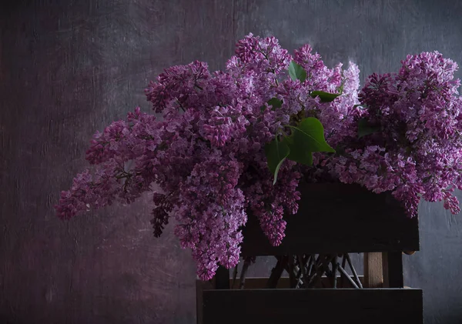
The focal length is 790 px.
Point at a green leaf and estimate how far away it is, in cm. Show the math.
Location: (306, 141)
Opposite edges: (295, 161), (319, 121)
Span in pixels = √((319 − 295)² + (161 − 121)²) = 47 px
Real span ≈ 6.5 cm
Distance = focal length × real span ÷ span in pixels = 790 × 6.5 ÷ 47 = 109.3 cm
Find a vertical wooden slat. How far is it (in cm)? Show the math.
Location: (373, 270)
Opposite edges: (373, 252), (373, 287)
Span in pixels = 287 − 252 = 35 px
Real span ≈ 5.9 cm
Distance = focal length × real span ÷ span in pixels = 790 × 5.9 ÷ 35 = 133.2 cm
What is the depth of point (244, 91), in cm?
113.4
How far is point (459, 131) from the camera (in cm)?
113.9
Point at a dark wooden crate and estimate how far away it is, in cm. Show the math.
Location: (339, 225)
Opposite edges: (243, 231), (416, 218)
Span in pixels = √((416 − 243)² + (231 − 218)²) = 173 px
Real span ≈ 26.1 cm
Distance = focal length × real span ÷ span in pixels = 790 × 26.1 ÷ 173 = 119.2 cm
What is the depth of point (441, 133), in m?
1.098
